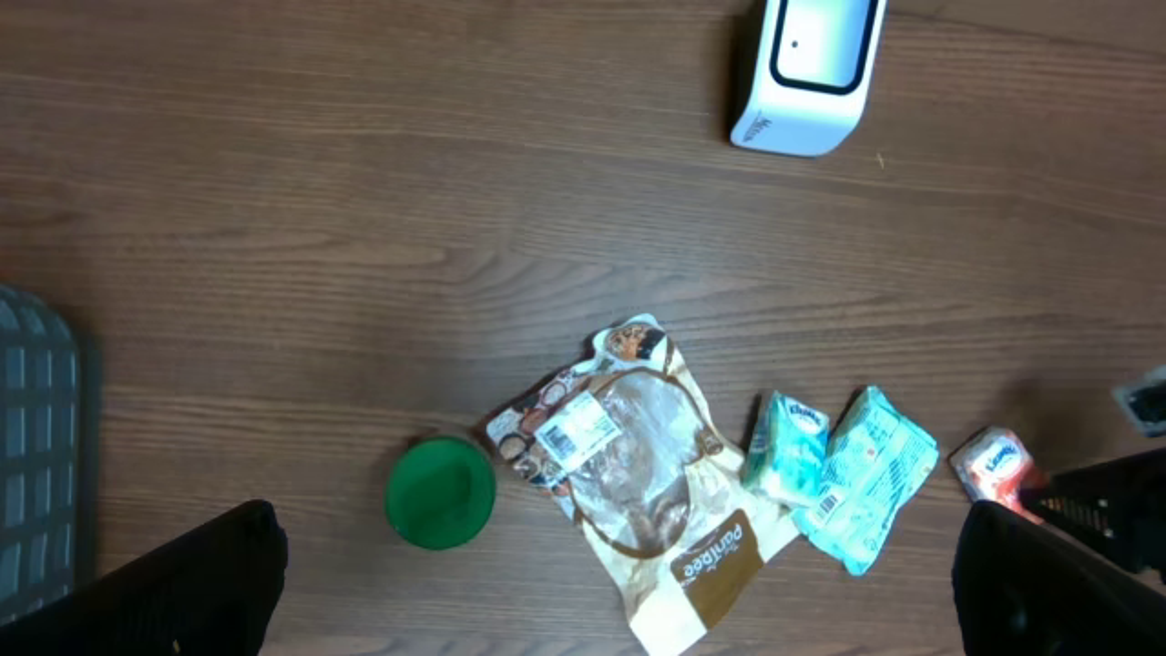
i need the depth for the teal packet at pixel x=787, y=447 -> 430 mm
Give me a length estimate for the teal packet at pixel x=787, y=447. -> 73 mm
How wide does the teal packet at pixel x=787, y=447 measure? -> 52 mm
